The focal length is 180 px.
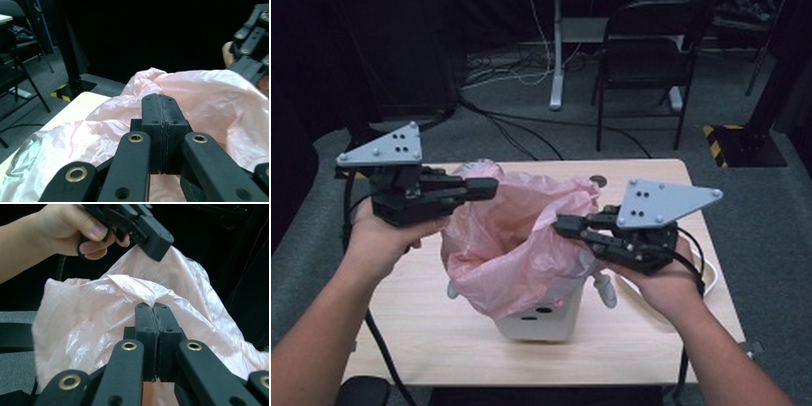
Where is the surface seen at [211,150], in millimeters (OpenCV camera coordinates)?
(28, 18, 66)

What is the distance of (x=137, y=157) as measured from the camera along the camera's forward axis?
0.063 meters

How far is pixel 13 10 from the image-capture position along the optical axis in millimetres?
2018

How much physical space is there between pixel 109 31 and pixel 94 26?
14.5cm

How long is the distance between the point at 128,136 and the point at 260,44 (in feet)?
0.664

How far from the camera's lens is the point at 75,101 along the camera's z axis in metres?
0.761

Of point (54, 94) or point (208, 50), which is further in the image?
point (54, 94)

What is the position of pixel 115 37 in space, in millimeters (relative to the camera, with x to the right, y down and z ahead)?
(-147, -500, 1443)

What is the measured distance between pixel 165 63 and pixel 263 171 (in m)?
1.358

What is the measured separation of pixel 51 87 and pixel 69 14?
82.3cm

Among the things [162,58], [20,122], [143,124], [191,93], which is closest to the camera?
[143,124]

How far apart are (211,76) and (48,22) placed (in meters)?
2.546

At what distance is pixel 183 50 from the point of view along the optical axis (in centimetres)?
122.7

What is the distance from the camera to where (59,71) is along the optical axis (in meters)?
2.252

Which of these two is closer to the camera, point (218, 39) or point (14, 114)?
point (218, 39)

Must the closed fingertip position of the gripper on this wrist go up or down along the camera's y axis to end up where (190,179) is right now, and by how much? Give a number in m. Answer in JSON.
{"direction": "down", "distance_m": 0.025}

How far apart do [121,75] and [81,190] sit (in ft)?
5.400

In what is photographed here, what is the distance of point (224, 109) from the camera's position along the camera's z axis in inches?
5.09

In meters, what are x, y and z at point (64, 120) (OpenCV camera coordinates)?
(-0.255, 0.072, 0.674)

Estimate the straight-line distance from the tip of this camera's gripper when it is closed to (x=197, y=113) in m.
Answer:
0.045

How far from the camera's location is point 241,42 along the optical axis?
0.598 feet

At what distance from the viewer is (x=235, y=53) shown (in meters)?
0.177

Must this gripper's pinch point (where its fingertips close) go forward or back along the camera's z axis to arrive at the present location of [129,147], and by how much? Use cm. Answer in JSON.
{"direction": "back", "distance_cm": 4.5}

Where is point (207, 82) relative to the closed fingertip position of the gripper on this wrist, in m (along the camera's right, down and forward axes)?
(0.042, -0.022, 0.026)

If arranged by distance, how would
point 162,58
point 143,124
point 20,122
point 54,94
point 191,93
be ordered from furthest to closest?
point 54,94 > point 20,122 > point 162,58 > point 191,93 > point 143,124

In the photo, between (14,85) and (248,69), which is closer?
(248,69)

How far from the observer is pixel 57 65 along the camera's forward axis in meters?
2.379
